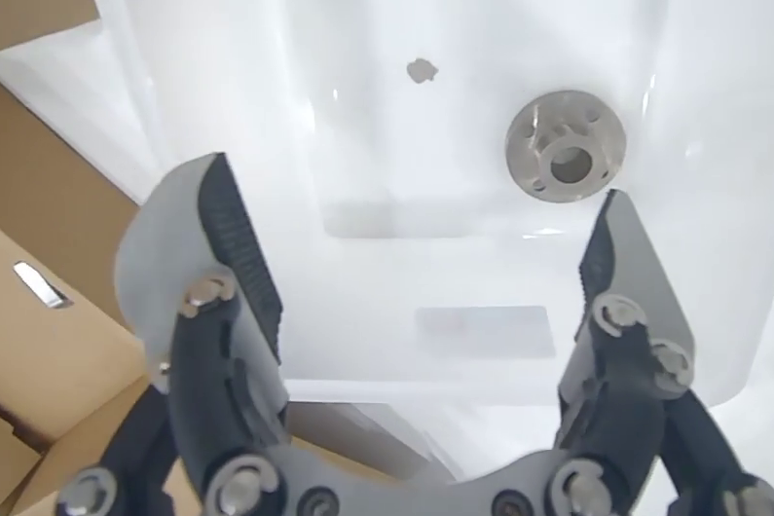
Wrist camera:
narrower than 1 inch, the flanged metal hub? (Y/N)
N

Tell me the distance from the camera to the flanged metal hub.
8.2 inches

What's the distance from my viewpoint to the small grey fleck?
8.4 inches

